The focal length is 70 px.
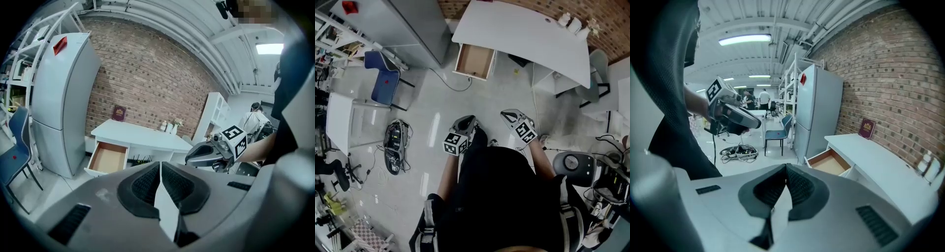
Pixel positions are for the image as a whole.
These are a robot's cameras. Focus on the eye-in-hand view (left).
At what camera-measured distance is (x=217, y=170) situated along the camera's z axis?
0.635ft

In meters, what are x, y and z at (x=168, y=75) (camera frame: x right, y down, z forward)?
(0.173, -0.862, 1.130)

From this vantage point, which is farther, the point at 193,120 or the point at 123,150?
the point at 193,120

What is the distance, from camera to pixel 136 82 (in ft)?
3.270

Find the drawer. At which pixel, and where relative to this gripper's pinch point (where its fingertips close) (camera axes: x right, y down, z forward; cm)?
(106, 158), offset (-50.6, 25.9, 48.7)

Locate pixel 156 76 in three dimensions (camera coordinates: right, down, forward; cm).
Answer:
(-4.3, -79.7, 106.3)

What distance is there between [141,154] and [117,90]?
3.622 ft

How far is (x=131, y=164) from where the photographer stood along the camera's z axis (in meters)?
1.239

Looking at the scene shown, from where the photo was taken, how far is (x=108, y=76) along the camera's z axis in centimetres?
82.2

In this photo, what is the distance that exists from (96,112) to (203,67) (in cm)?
235.5

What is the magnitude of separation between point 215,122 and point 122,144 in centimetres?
184.8

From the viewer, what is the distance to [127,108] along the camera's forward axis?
105.5 centimetres

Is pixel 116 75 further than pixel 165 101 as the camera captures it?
No

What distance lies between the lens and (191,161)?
0.192 meters

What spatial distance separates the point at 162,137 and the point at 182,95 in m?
0.883

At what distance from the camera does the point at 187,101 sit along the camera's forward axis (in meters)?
1.418

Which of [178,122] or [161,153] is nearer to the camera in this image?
[161,153]

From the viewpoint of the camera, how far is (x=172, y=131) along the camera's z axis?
4.397ft
